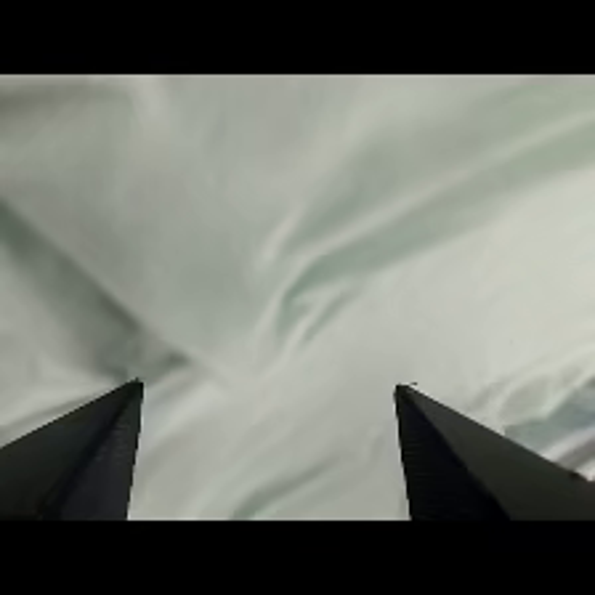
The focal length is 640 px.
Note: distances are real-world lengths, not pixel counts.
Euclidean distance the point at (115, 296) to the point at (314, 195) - 6.6 cm
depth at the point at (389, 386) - 28.7 cm
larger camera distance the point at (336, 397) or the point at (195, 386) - the point at (336, 397)
